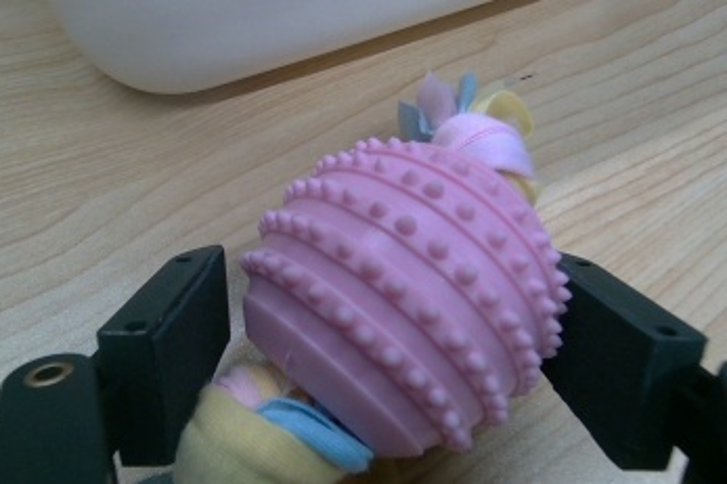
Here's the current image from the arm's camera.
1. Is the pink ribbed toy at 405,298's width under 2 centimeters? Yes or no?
No
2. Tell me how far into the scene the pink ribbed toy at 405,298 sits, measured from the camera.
5.6 centimeters
